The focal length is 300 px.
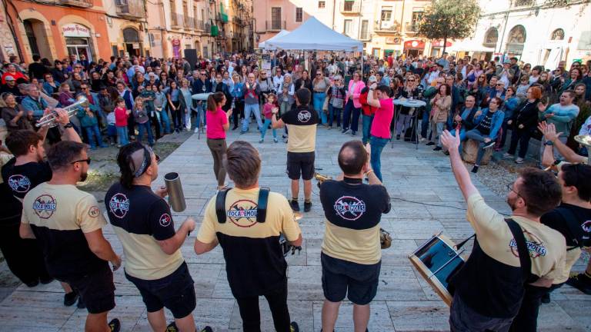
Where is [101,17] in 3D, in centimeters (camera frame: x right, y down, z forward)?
(-995, -765, 1566)

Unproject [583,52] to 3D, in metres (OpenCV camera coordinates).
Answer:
(15.12, -5.96, 15.99)

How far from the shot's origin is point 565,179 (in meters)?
2.34

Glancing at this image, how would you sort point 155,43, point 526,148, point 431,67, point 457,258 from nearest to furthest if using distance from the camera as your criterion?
point 457,258
point 526,148
point 431,67
point 155,43

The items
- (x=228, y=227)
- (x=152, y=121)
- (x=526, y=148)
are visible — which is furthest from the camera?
(x=152, y=121)

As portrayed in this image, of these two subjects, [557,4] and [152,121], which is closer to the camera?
[152,121]

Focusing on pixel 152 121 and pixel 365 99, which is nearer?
pixel 365 99

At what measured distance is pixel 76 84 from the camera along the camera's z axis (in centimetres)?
838

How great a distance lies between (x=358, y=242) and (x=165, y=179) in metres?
1.57

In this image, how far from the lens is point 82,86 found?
7547 mm

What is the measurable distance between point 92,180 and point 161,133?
3.06 meters

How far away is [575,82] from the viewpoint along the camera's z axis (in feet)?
27.5

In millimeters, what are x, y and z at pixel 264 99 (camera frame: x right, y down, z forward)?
(-1176, -2512, 11500)

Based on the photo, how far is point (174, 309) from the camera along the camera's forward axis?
2256 millimetres

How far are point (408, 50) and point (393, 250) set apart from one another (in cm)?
3287

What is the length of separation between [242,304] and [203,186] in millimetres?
3923

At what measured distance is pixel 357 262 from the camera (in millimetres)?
2232

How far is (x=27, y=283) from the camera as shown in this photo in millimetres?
3277

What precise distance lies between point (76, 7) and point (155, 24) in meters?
7.40

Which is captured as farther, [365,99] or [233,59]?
[233,59]

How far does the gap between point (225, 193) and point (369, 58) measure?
17.7 metres

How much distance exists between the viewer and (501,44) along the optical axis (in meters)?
22.2

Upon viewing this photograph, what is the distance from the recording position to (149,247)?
2057mm
